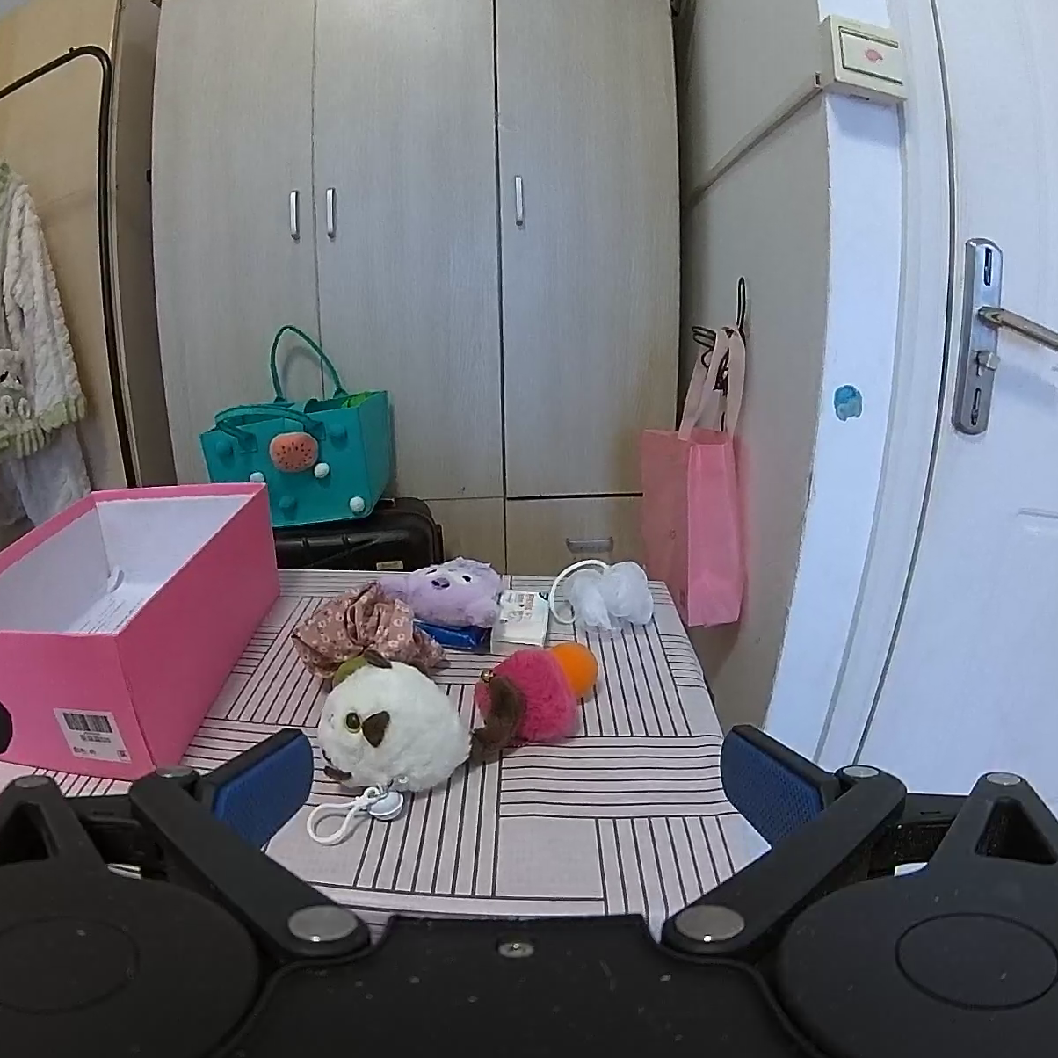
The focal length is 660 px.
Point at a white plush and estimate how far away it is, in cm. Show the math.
Position in the image: (421, 736)
Endpoints: (327, 764), (449, 699)
Size in pixels = sqrt((449 - 327)^2 + (764 - 699)^2) = 138 px
Actual size: about 7.9 cm
Distance from the camera = focal length * actual size / size in pixels = 660 * 7.9 / 138 = 37.8 cm
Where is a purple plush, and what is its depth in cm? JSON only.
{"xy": [455, 593], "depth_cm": 50.6}
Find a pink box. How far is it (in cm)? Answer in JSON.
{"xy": [49, 609], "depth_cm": 49.0}
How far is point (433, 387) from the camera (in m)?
1.222
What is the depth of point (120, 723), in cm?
33.6
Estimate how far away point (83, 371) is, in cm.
122.5
